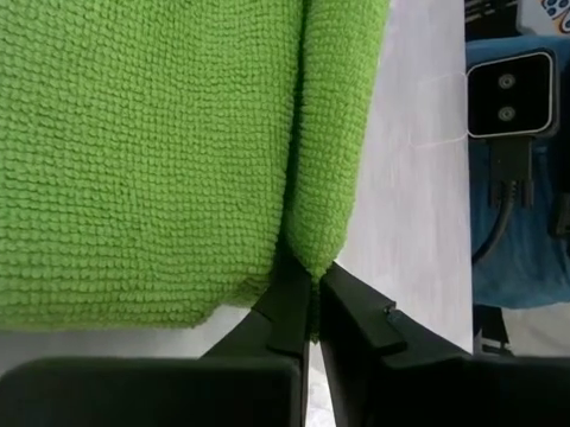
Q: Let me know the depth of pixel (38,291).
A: Around 6.7 centimetres.
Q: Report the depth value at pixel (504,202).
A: Approximately 23.5 centimetres.
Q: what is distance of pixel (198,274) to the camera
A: Close to 8.8 centimetres.
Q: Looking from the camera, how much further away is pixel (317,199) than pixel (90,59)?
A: 2.2 centimetres behind.
